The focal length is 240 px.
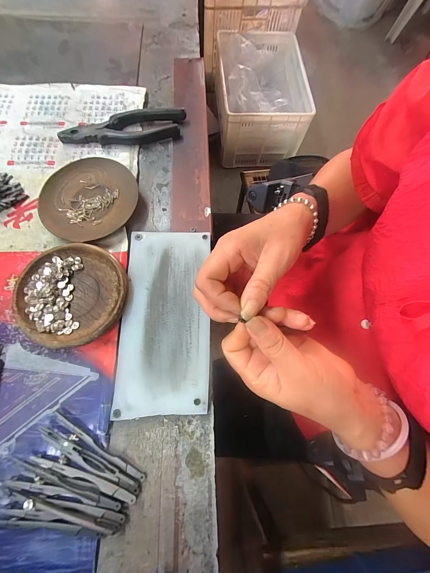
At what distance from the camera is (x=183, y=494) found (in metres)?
0.222

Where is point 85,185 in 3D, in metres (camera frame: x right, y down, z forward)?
(-0.165, -0.129, 0.312)

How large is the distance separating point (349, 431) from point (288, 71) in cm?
144.2

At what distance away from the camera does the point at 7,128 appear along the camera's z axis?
1.126 feet

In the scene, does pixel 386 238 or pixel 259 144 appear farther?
pixel 259 144

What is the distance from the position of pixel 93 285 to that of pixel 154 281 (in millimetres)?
67

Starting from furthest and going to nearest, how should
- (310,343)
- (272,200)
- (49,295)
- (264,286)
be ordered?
(272,200), (49,295), (310,343), (264,286)

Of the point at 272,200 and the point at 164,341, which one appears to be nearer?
the point at 164,341

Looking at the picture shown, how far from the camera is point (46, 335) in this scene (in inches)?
9.66

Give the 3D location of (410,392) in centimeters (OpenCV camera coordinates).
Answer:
(17.2, 9.3, 21.5)

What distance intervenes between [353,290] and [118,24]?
599 millimetres

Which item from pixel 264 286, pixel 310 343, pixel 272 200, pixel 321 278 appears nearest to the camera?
pixel 264 286

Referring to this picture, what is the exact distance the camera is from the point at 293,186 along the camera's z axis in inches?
10.75

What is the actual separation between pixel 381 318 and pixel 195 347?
0.189 m

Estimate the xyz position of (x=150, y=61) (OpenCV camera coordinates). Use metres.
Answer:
(-0.105, -0.370, 0.402)

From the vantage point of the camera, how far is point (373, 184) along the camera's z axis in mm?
299

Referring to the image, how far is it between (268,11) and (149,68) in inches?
43.28

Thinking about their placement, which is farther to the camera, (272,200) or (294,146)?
(294,146)

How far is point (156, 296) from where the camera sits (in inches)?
10.57

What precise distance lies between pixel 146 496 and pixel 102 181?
1.136 ft

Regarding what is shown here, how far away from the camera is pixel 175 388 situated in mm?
240

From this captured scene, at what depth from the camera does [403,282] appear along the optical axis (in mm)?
225

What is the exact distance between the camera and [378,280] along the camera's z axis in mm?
245
